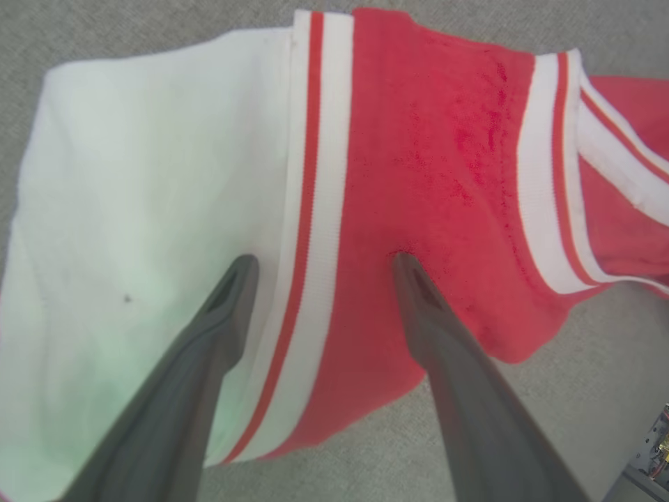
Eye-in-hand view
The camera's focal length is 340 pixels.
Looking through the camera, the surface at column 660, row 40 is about 16.6 cm away.
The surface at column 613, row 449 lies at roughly 18.9 cm from the camera.
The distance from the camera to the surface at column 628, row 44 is 16.1 cm.
